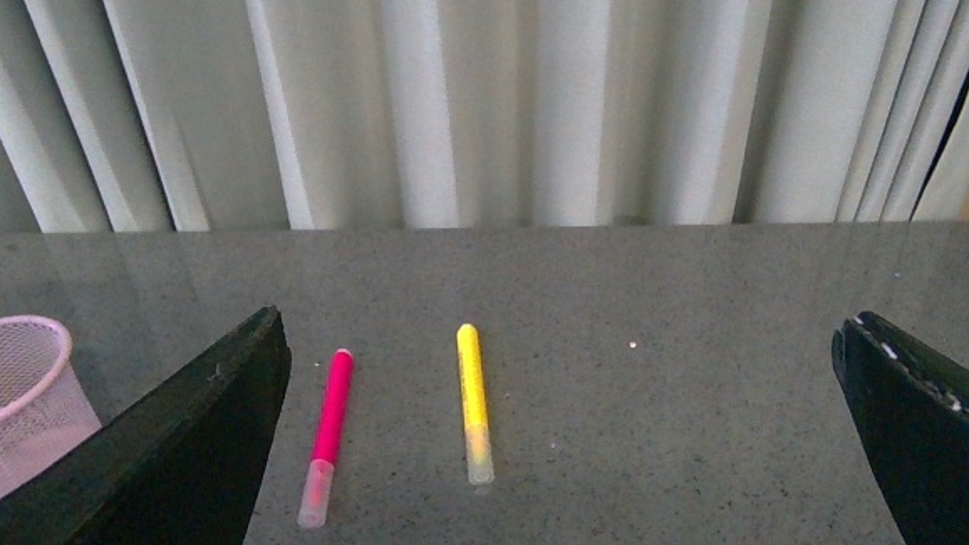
Tell me the up/down offset of the pink pen relative to the end effector's line of sight in the wrist image.

Down 0.286 m

The pink pen left of the gripper?

Yes

Along the tool's pointing axis, how far past the tip is the pink pen?

0.208 m

